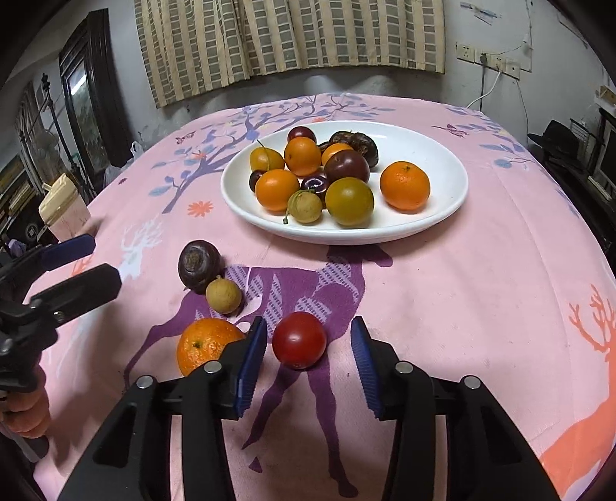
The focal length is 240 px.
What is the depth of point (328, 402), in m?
0.112
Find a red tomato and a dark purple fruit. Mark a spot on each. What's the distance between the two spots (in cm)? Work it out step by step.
Red tomato: at (299, 339), depth ≈ 11.4 cm
Dark purple fruit: at (199, 265), depth ≈ 16.2 cm
Offset across the image ≈ 8.4 cm
Depth offset = 16.2 - 11.4 = 4.8 cm
Distance = sqrt(offset across the image^2 + depth offset^2) = sqrt(8.4^2 + 4.8^2) = 9.7 cm
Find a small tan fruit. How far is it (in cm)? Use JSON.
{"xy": [223, 295], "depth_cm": 14.4}
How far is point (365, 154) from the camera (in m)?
0.224
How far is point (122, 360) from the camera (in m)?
0.134
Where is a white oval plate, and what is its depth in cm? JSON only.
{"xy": [442, 215], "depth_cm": 14.4}
